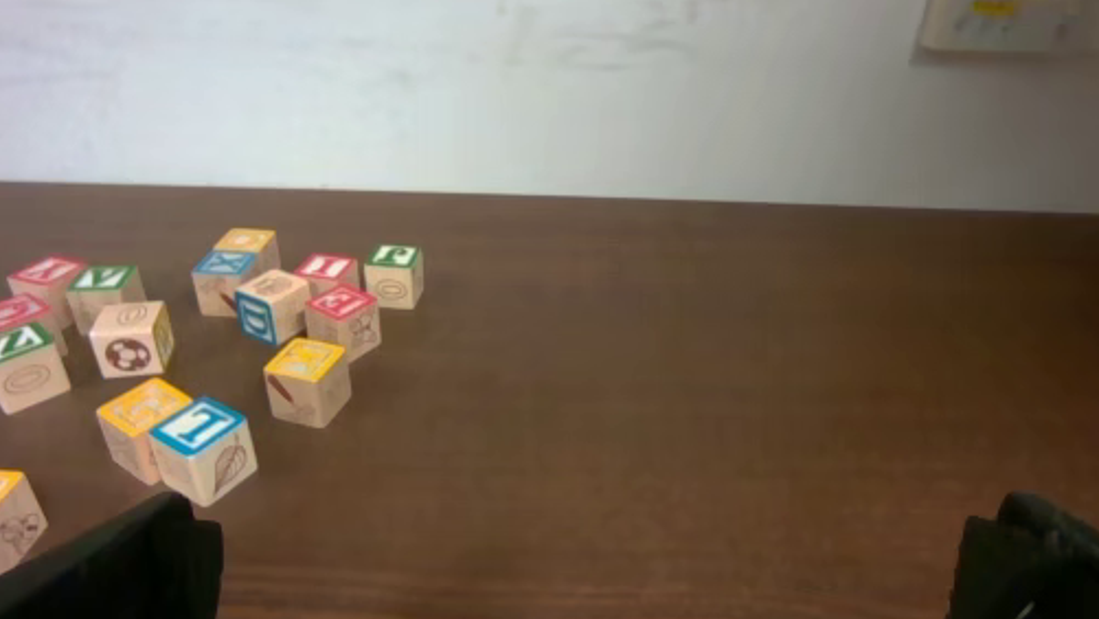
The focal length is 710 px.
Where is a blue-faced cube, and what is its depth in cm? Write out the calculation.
Location: (202, 451)
Edges: (163, 478), (247, 422)
Size in the image = √((247 − 163)² + (478 − 422)²) = 101 px
Actual size ≈ 4.3 cm
Depth = focal length × actual size / size in the image = 710 × 4.3 / 101 = 30.2 cm
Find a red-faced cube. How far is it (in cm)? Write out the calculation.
Location: (345, 321)
Edges: (311, 299), (379, 339)
Size in the image = √((379 − 311)² + (339 − 299)²) = 79 px
Actual size ≈ 4.4 cm
Depth = focal length × actual size / size in the image = 710 × 4.4 / 79 = 39.5 cm
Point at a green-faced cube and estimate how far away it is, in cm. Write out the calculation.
Location: (18, 356)
Edges: (7, 332), (36, 403)
Size in the image = √((36 − 7)² + (403 − 332)²) = 77 px
Actual size ≈ 3.9 cm
Depth = focal length × actual size / size in the image = 710 × 3.9 / 77 = 36.0 cm
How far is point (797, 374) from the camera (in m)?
0.42
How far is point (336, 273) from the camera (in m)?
0.43
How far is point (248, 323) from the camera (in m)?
0.42
